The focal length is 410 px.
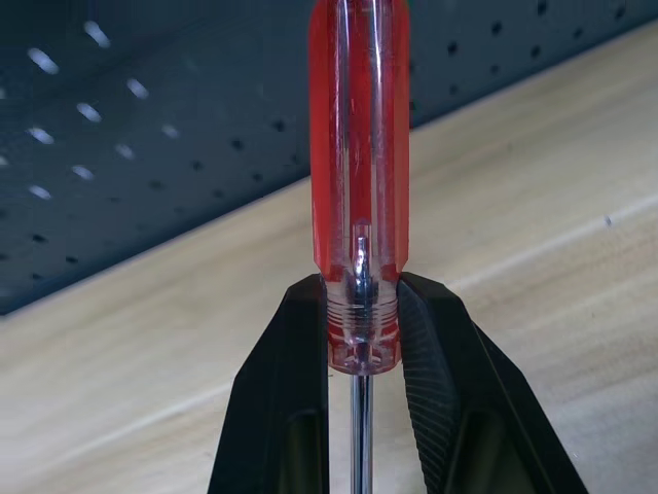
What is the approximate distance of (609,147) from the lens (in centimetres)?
19.1

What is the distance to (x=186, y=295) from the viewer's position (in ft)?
0.758

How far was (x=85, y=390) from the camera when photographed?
219 millimetres

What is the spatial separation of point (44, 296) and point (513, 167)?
0.294 metres

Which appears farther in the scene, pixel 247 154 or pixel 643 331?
pixel 247 154

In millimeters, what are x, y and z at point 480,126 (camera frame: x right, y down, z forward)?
(82, -66, 219)

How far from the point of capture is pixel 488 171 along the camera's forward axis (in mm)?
204

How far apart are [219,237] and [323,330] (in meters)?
0.188

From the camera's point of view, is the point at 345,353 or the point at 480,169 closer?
the point at 345,353

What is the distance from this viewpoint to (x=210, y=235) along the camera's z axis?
0.251m

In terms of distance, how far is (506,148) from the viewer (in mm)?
207

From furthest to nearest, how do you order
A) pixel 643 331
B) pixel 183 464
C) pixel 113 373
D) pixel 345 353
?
pixel 113 373 → pixel 183 464 → pixel 643 331 → pixel 345 353

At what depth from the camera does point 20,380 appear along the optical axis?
0.782 ft

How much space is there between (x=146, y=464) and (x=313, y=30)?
0.195 metres

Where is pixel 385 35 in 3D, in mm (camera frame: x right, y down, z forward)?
(12, -44, 83)

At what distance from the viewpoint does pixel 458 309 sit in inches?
3.02

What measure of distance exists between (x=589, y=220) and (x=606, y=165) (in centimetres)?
3.2

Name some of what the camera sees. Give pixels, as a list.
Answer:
- clear red handle (360, 154)
